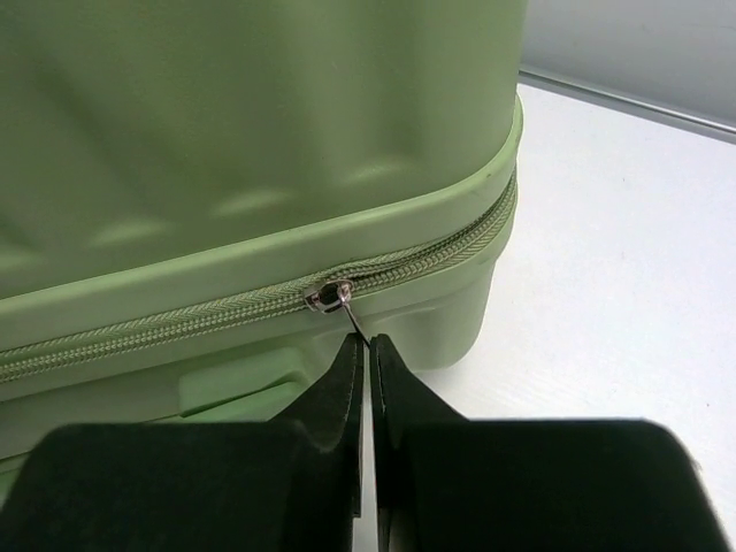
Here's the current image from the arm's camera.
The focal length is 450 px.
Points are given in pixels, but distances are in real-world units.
How far is pixel <363, 171> to pixel <430, 342>?
Answer:
3.5 inches
What's the camera depth reading for pixel <679, 58>?
Answer:
15.1 inches
How far does the camera sit from pixel <466, 62>?
Answer:
4.2 inches
Compute the depth of pixel <21, 222> in camera coordinates.
Answer:
4.6 inches
How far apart are pixel <558, 398> and pixel <466, 62> in real space, point to point?
Answer:
8.2 inches
How far do you reckon pixel <603, 316> is from pixel <679, 58>?
Answer:
10.5 inches
How far does the camera sit from pixel <558, 398>?
Answer:
10.1 inches
